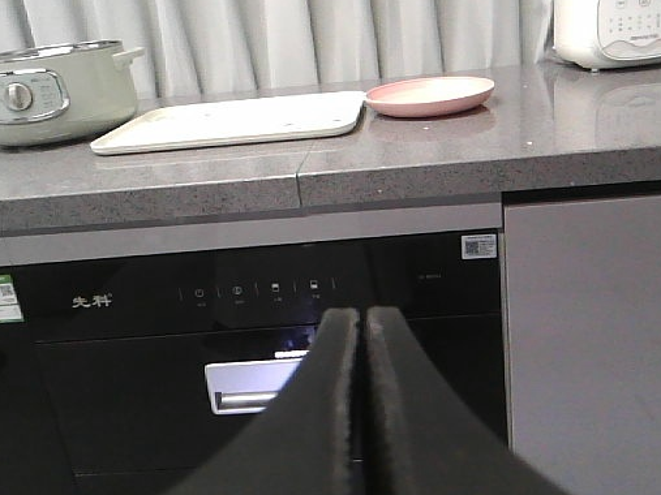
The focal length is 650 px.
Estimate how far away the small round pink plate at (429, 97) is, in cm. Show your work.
Actual size ≈ 20.0 cm
Endpoints: (365, 97), (489, 97)
Size in pixels = 489 - 365 = 124 px
Depth = focal length × actual size / size in pixels = 650 × 20.0 / 124 = 104.8 cm
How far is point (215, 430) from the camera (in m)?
0.881
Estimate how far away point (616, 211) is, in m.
0.727
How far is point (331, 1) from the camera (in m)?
1.324
